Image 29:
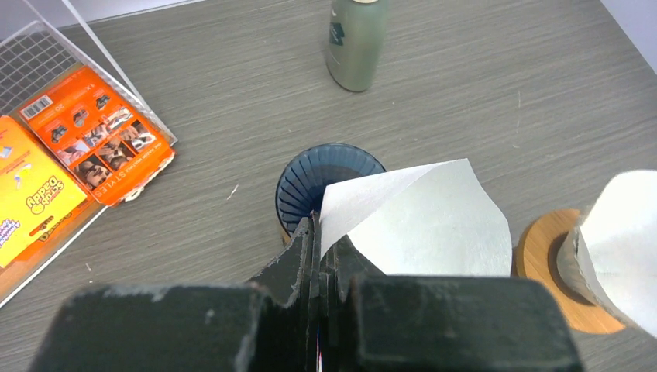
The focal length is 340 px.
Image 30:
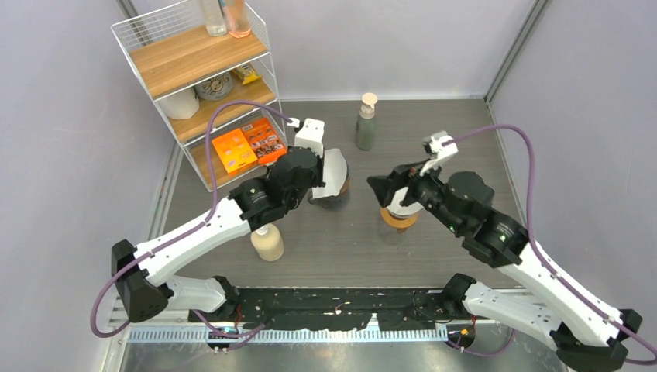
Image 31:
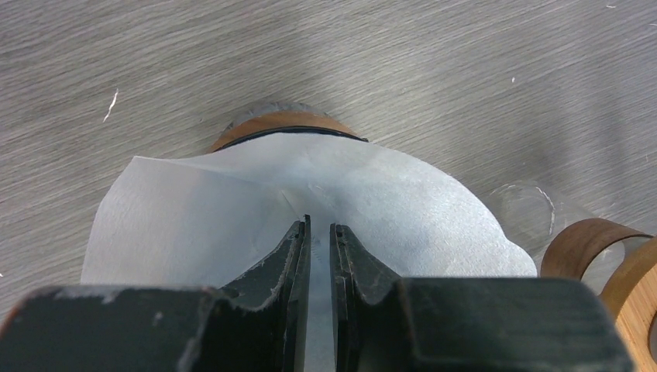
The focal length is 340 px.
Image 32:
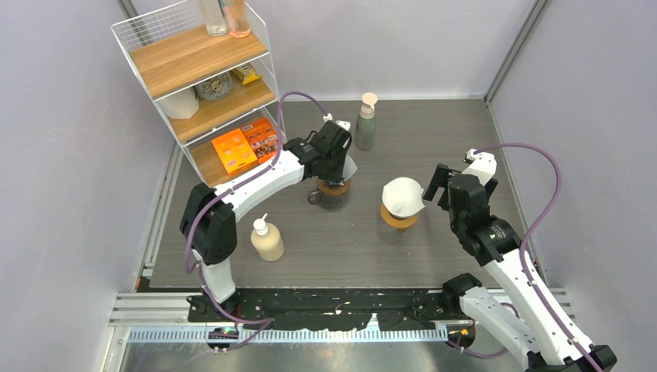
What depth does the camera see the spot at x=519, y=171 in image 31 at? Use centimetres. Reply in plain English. The photo places the spot at x=519, y=171 in image 31 at a depth of 29.5 cm.
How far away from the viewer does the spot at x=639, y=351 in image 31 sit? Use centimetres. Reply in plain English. The distance between the camera and the spot at x=639, y=351 in image 31 comes out to 16.9 cm.
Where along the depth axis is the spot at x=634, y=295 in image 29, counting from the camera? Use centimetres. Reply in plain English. The depth of the spot at x=634, y=295 in image 29 is 19.3 cm.
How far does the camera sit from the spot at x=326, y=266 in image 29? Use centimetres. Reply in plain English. The distance between the lens and the spot at x=326, y=266 in image 29 is 9.1 cm.
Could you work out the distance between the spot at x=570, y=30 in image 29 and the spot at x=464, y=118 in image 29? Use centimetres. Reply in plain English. Going straight from the spot at x=570, y=30 in image 29 to the spot at x=464, y=118 in image 29 covers 26.9 cm.
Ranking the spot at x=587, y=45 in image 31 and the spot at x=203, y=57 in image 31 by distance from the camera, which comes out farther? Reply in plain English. When the spot at x=587, y=45 in image 31 and the spot at x=203, y=57 in image 31 are compared by camera distance, the farther is the spot at x=587, y=45 in image 31.
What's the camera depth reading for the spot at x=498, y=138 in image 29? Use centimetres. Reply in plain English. Along the camera's viewing axis, the spot at x=498, y=138 in image 29 is 47.4 cm out.
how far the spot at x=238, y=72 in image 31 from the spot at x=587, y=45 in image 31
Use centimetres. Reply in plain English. As the crow flies, the spot at x=238, y=72 in image 31 to the spot at x=587, y=45 in image 31 is 28.4 cm.
